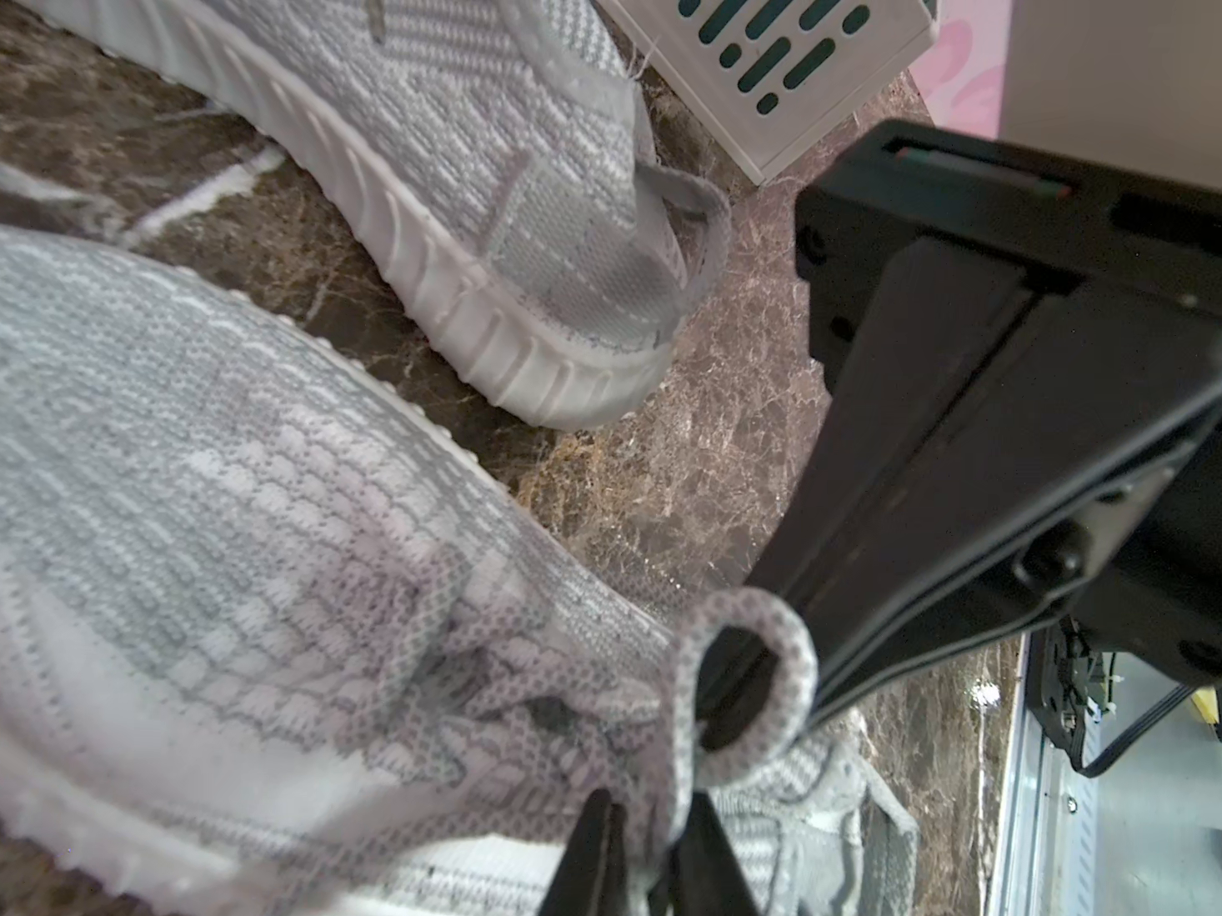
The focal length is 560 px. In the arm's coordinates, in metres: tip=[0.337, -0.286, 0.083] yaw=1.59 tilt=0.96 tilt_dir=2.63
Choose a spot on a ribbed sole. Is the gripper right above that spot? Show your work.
Ribbed sole: pixel (559, 383)
Going straight down, the gripper lands at: (495, 771)
Gap right in the picture: about -0.004 m
Gap up in the picture: about 0.091 m
Picture right, in the arm's axes = (cos(yaw), sin(yaw)) = (cos(1.59), sin(1.59)) = (-0.019, 1.000)
Picture up, in the arm's axes = (-sin(yaw), cos(yaw)) = (-1.000, -0.019)
Move = gap right * picture right + gap up * picture up = -0.004 * (-0.019, 1.000) + 0.091 * (-1.000, -0.019) = (-0.091, -0.006) m
Goal = tip + move = (0.337, -0.286) + (-0.091, -0.006) = (0.246, -0.292) m
Length of the move = sqrt((-0.091)^2 + (-0.006)^2) = 0.091 m
Lined up (within 0.02 m)? 0.091 >= 0.02, so no
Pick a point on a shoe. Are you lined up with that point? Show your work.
Shoe: pixel (459, 116)
Going straight down, the gripper lands at: (495, 771)
Gap right in the picture: about -0.045 m
Gap up in the picture: about 0.119 m
Picture right, in the arm's axes = (cos(yaw), sin(yaw)) = (cos(1.59), sin(1.59)) = (-0.019, 1.000)
Picture up, in the arm's axes = (-sin(yaw), cos(yaw)) = (-1.000, -0.019)
Move = gap right * picture right + gap up * picture up = -0.045 * (-0.019, 1.000) + 0.119 * (-1.000, -0.019) = (-0.118, -0.047) m
Goal = tip + move = (0.337, -0.286) + (-0.118, -0.047) = (0.219, -0.333) m
Length of the move = sqrt((-0.118)^2 + (-0.047)^2) = 0.127 m
Lined up (within 0.02 m)? 0.127 >= 0.02, so no
